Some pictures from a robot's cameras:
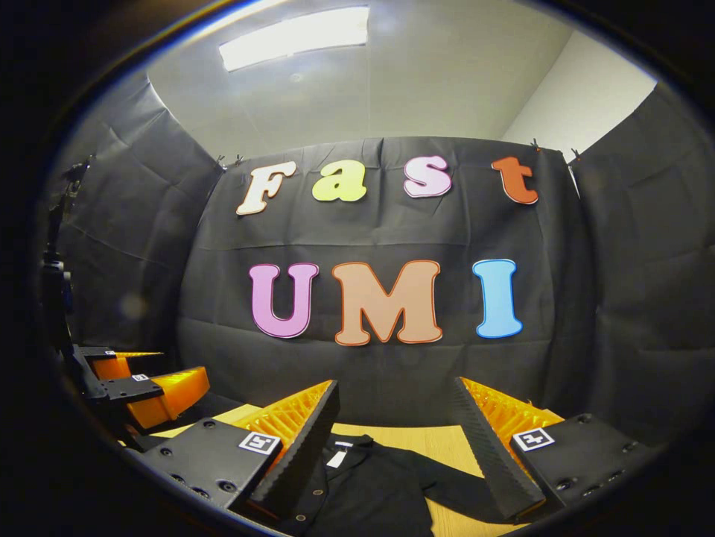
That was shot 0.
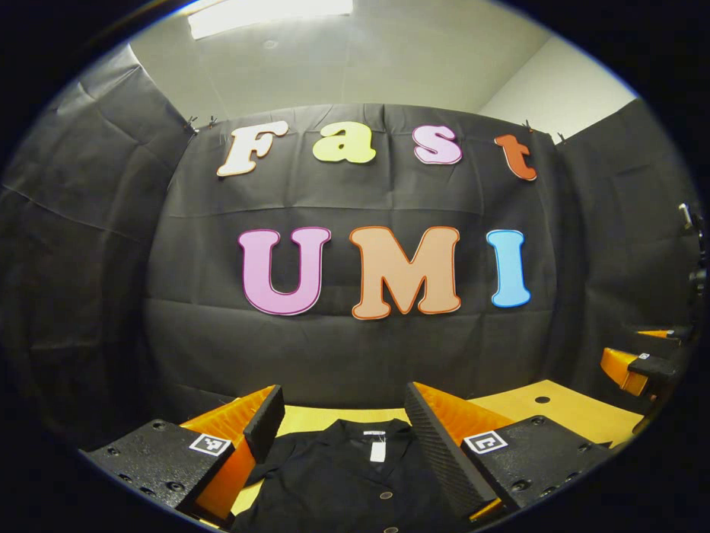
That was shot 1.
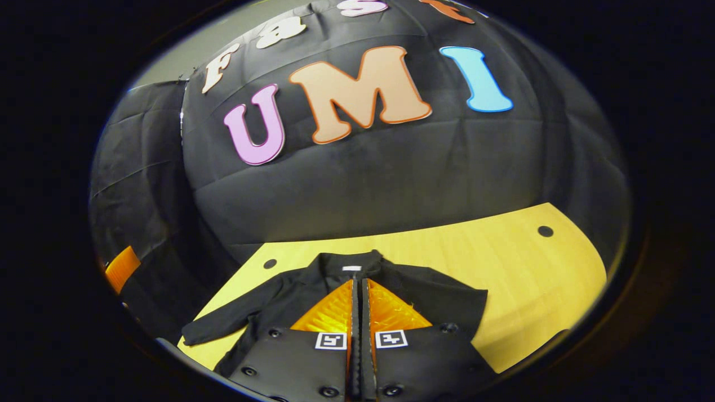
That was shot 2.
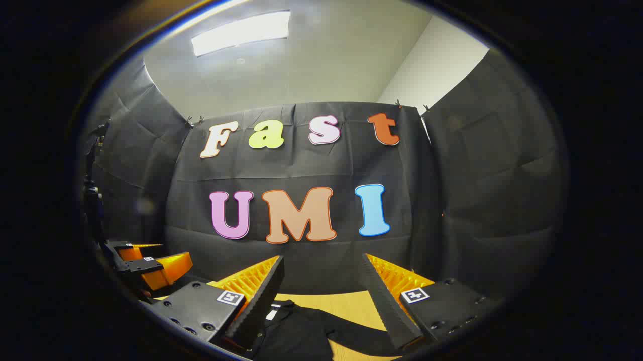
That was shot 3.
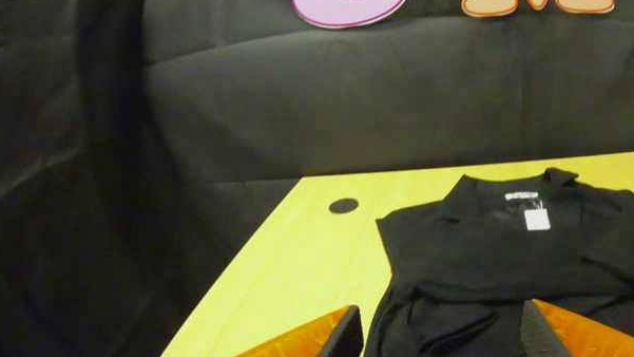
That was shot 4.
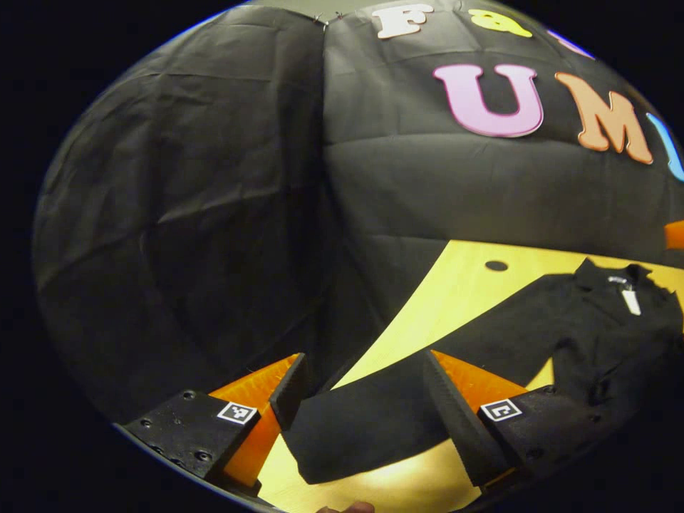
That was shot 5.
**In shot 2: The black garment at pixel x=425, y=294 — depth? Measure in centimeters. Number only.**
28.6

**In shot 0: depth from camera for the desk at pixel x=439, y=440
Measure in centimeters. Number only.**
52.3

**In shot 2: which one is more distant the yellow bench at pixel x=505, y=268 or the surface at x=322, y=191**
surface at x=322, y=191

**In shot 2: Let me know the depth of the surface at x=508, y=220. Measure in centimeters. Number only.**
42.4

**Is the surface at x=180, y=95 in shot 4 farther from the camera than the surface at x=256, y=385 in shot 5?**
Yes

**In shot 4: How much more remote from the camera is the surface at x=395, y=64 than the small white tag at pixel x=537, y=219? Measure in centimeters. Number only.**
23.6

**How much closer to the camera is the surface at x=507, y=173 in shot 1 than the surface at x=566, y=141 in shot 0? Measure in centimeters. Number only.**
24.3

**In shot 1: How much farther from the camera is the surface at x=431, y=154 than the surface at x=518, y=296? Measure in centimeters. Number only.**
12.8

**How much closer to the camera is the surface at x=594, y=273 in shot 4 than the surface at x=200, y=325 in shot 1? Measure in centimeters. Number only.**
41.0

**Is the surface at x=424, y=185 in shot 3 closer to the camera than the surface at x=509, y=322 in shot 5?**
No

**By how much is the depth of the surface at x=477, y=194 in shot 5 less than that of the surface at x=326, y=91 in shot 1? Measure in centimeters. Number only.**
103.0

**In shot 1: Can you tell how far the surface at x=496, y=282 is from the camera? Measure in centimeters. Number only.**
64.2

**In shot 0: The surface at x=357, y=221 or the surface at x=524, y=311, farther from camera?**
surface at x=357, y=221

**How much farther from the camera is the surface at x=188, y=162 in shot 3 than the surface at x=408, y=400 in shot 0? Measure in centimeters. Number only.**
27.0

